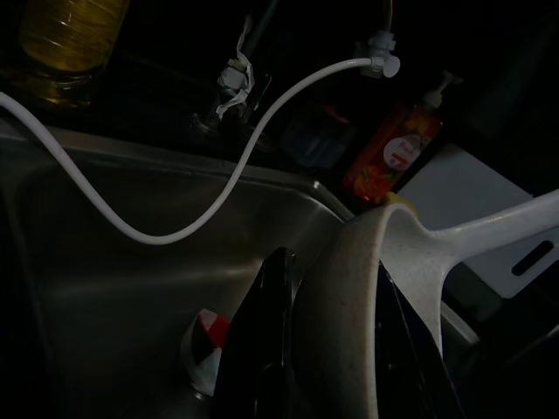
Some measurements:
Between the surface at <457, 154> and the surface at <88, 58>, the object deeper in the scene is the surface at <457, 154>.
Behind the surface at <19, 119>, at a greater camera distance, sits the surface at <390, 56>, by 17.6 cm.
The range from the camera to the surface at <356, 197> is 70.7 cm.
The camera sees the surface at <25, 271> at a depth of 20.9 cm.
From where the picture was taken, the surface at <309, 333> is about 7.5 cm away.
